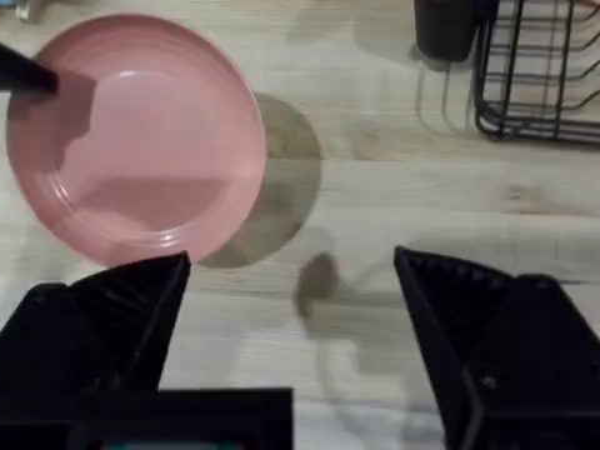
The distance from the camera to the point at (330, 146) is 44.6cm.
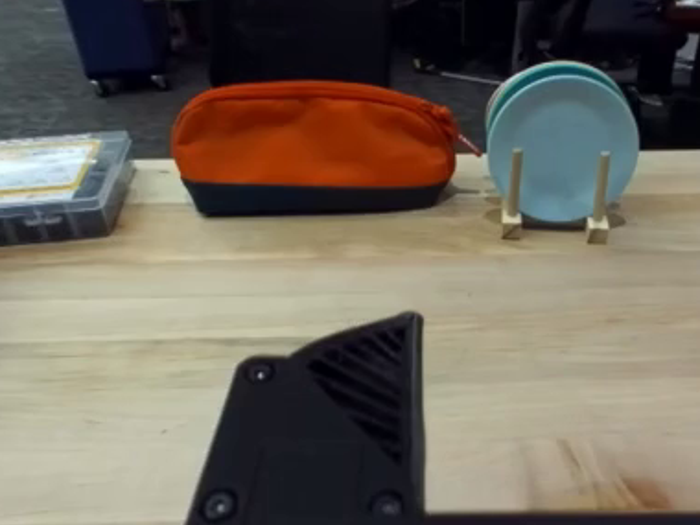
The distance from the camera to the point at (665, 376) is 39.4cm.
